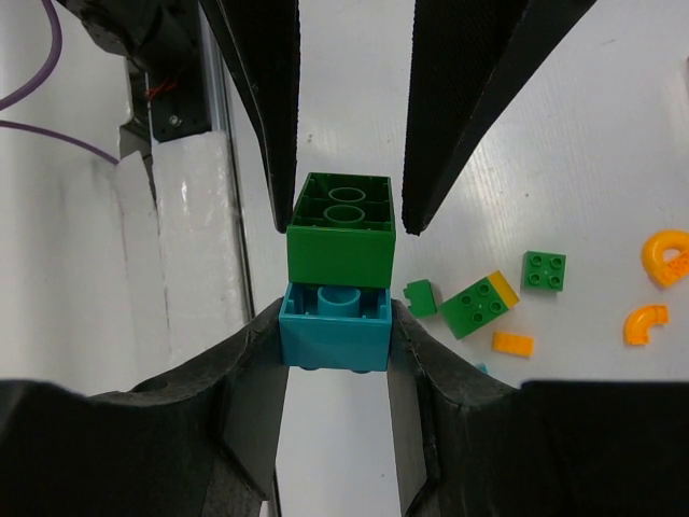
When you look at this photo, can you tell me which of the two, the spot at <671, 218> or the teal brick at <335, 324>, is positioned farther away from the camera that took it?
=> spot at <671, 218>
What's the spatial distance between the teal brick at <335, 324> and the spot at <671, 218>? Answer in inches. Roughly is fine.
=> 15
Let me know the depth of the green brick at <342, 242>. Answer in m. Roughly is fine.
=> 0.12
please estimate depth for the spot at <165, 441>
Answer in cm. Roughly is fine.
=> 5
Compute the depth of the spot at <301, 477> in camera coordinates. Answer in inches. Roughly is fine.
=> 16
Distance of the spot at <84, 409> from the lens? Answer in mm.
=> 40
